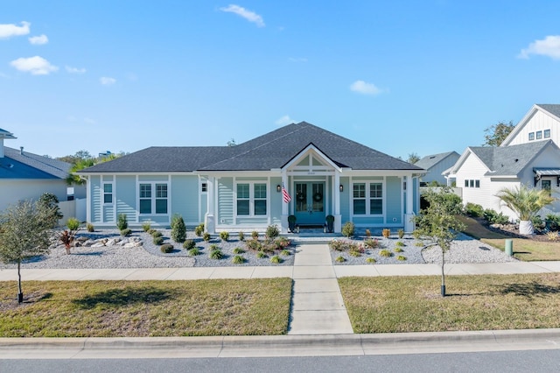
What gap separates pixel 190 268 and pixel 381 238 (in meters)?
8.39

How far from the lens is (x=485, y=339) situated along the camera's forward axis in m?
5.49

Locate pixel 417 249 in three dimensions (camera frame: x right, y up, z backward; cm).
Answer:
(543, -250, -1186)

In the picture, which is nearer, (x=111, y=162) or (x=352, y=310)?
(x=352, y=310)

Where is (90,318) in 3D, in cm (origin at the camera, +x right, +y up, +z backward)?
(-397, -276, -630)

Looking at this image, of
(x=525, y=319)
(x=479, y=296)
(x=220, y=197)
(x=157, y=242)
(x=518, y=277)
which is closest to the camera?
(x=525, y=319)

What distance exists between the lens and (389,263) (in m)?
10.6

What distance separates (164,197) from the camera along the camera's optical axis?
17.2m

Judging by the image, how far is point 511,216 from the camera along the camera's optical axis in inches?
747

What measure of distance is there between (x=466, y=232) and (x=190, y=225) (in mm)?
14813

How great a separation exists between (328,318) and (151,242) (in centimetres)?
985

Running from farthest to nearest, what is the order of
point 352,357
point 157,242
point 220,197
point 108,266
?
point 220,197
point 157,242
point 108,266
point 352,357

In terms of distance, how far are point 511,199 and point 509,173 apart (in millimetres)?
4021

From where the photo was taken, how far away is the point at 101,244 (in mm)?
13320

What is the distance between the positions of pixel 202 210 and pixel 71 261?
711 cm

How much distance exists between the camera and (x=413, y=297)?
7238mm

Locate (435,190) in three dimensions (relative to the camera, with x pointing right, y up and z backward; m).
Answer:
(4.53, -0.11, -8.77)

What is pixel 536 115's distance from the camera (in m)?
24.8

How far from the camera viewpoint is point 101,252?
12.2 meters

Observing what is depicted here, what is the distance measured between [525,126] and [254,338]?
31.1 metres

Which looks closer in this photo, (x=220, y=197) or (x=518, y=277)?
(x=518, y=277)

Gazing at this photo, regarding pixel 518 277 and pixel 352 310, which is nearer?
pixel 352 310

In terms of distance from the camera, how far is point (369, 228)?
15766 millimetres
